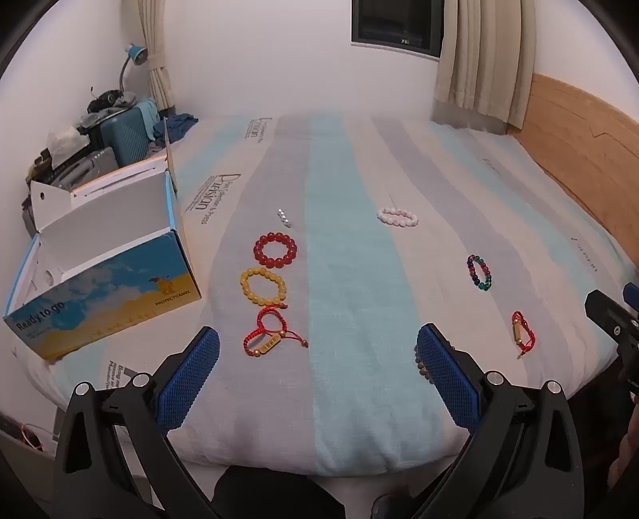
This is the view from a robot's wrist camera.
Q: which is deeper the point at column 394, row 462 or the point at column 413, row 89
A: the point at column 413, row 89
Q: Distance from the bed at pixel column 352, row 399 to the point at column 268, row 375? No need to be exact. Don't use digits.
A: ninety-four millimetres
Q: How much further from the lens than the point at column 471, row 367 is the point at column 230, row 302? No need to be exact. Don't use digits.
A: two hundred forty-five millimetres
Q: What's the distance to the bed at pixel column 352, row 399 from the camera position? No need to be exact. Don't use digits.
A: two hundred twenty-nine millimetres
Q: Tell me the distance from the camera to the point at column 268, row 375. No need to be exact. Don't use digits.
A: two hundred forty-six millimetres
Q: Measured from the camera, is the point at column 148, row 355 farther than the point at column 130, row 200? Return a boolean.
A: false
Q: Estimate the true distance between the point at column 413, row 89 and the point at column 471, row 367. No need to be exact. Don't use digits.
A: one thousand four hundred twenty-six millimetres
